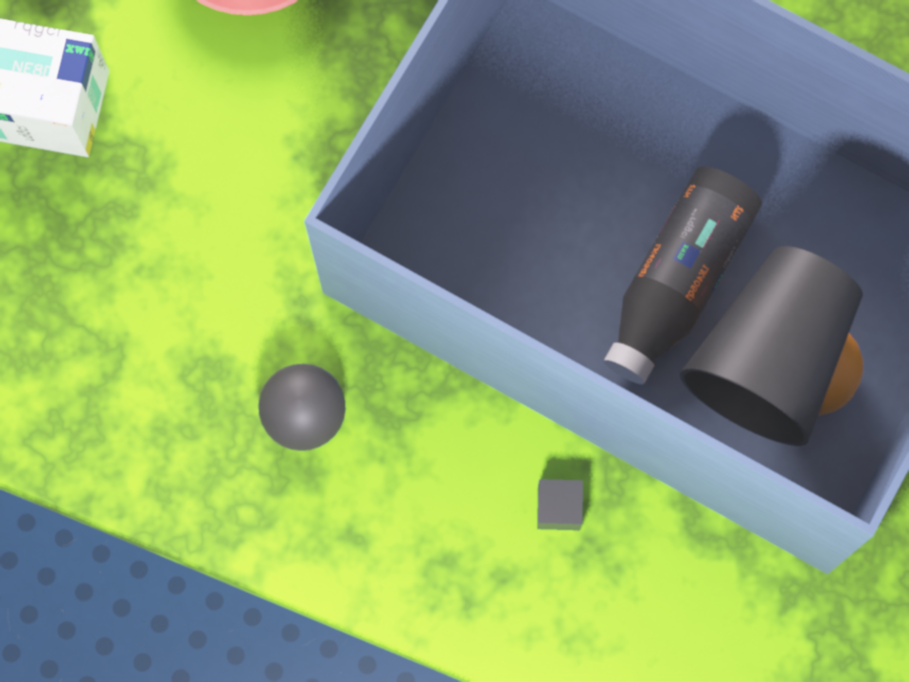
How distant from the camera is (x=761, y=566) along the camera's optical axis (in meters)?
1.452

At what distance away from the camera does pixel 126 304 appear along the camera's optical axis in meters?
1.496

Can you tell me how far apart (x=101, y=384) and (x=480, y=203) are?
0.919 feet

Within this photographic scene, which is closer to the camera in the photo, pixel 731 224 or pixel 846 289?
pixel 846 289

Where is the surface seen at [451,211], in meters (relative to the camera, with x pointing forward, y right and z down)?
(1.506, -0.002, -0.087)

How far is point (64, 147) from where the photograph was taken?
150.7 centimetres

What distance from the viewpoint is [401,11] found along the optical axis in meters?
1.543

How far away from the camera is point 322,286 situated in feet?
4.851

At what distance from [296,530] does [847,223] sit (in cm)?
42.1

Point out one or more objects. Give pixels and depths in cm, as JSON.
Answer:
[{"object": "cube", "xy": [560, 505], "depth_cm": 143.4}, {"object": "cup", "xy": [777, 347], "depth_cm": 134.1}]

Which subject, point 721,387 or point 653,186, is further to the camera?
point 653,186

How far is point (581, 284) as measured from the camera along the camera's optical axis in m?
1.494

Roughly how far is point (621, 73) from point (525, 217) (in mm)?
122

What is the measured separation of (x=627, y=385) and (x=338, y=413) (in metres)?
0.194

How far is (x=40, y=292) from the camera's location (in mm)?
1499

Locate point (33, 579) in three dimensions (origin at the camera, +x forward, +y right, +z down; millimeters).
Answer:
(2230, -419, 237)

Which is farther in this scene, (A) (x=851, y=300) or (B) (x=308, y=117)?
(B) (x=308, y=117)

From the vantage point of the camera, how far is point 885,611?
144.5 cm
